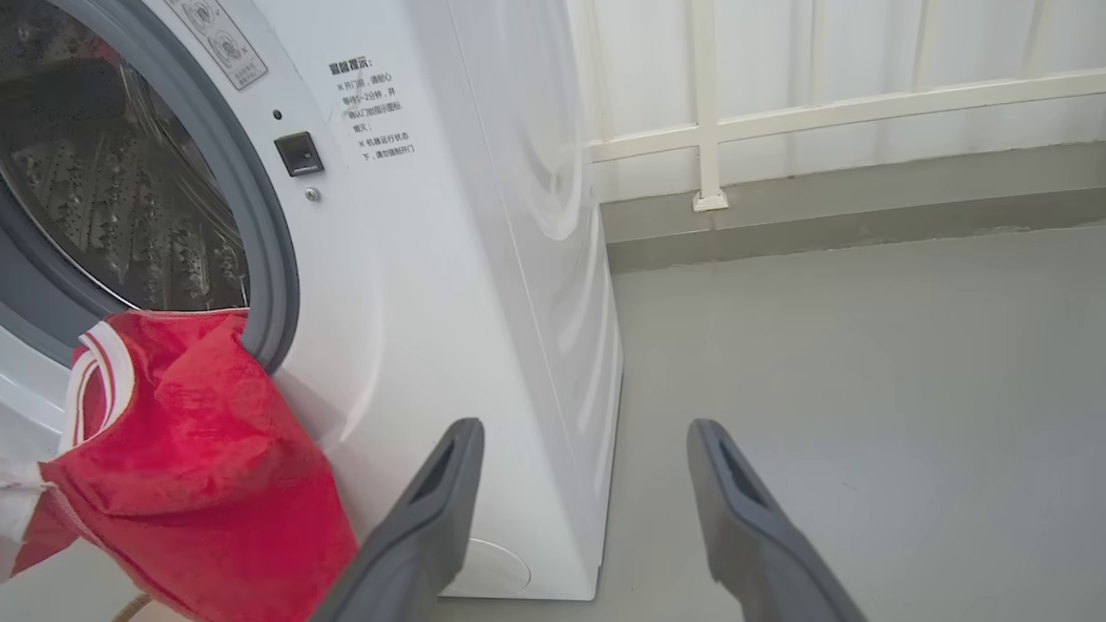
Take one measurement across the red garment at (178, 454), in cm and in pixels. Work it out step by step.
Actual span ≈ 21.8 cm
Endpoints: (67, 418), (341, 509)
Span in the image = √((341 - 67)² + (509 - 418)²) = 289 px
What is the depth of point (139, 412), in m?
0.350
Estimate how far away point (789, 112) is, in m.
0.883
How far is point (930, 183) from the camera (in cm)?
91.6
